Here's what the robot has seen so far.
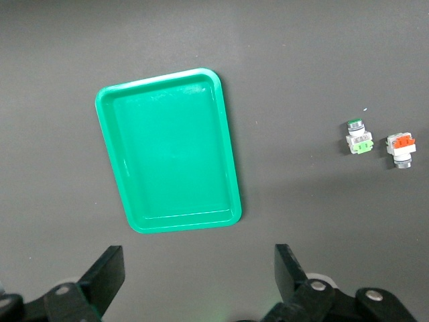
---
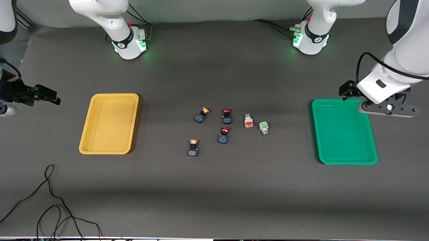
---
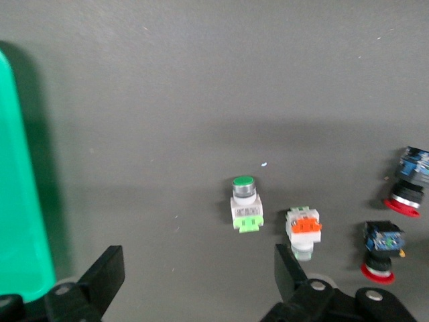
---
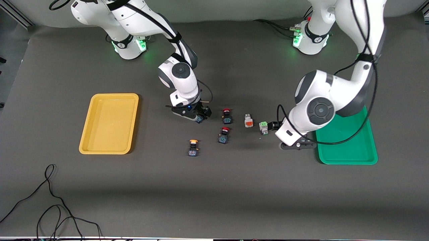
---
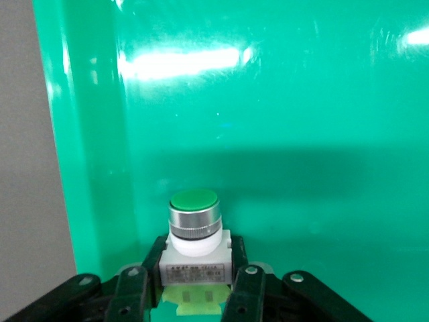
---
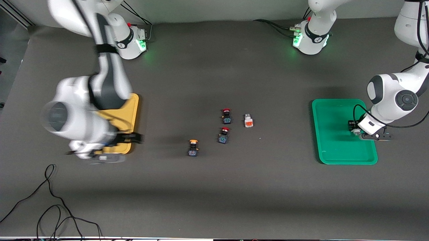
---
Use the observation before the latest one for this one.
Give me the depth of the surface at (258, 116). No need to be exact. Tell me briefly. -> Looks like 14 cm.
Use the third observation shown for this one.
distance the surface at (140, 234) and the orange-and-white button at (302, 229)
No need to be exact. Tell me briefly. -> ~21 cm
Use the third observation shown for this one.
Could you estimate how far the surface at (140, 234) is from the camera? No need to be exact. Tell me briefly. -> Around 35 cm.
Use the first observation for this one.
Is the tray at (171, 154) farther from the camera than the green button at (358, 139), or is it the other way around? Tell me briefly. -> It's the tray.
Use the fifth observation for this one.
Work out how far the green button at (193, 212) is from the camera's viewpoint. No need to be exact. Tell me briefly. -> 12 cm from the camera.
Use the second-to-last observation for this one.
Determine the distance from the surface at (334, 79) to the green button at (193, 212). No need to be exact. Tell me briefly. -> I'd say 10 cm.
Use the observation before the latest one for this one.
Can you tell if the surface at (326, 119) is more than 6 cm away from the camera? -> yep
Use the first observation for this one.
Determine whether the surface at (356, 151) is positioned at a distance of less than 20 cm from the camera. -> nope
